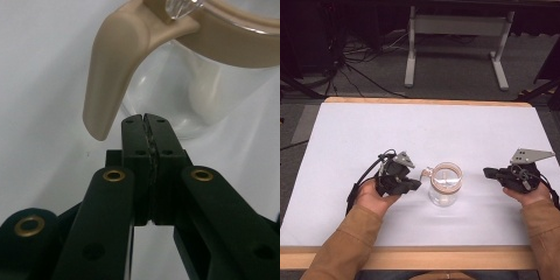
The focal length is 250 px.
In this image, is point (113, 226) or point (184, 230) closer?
point (113, 226)

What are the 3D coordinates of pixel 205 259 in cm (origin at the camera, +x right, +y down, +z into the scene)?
(1.7, 3.2, 6.9)

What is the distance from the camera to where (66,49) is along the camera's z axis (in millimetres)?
172

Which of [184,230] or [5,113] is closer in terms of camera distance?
[184,230]

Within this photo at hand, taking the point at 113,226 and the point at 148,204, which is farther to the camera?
the point at 148,204

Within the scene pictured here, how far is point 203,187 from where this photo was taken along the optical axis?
7.2 cm

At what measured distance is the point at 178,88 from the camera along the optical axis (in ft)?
0.600

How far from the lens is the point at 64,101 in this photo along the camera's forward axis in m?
0.157

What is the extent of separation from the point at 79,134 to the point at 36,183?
0.038 metres

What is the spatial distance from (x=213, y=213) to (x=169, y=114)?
11.6 cm

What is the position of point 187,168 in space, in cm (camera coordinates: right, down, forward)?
(1.5, 0.9, 8.1)

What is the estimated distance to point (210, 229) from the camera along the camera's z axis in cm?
5.9

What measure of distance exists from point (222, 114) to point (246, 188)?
5.3 cm

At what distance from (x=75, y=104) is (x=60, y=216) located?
0.101 m

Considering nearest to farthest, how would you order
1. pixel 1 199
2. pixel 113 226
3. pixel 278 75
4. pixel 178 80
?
1. pixel 113 226
2. pixel 1 199
3. pixel 178 80
4. pixel 278 75

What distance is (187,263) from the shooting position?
75mm

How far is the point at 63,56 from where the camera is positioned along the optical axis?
0.170 metres

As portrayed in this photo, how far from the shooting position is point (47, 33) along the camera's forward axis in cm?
17.4

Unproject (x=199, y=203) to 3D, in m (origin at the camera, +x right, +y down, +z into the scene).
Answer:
(0.015, 0.016, 0.065)

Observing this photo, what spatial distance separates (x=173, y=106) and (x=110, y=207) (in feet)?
0.403

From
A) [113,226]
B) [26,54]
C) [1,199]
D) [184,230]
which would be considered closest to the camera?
[113,226]

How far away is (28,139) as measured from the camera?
0.143 metres
